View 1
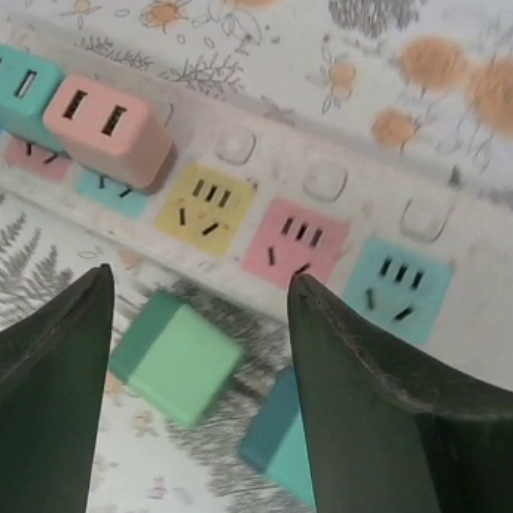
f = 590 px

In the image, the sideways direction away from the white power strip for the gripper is left.
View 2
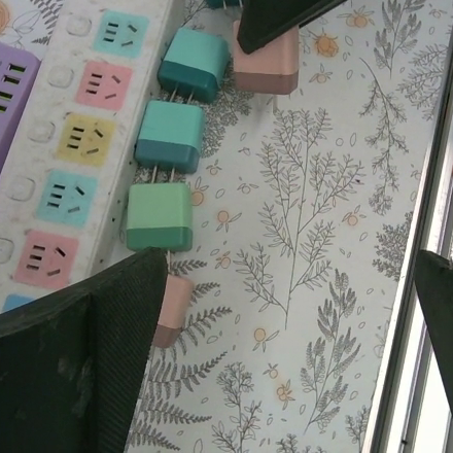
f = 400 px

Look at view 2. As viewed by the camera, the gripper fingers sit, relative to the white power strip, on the right.
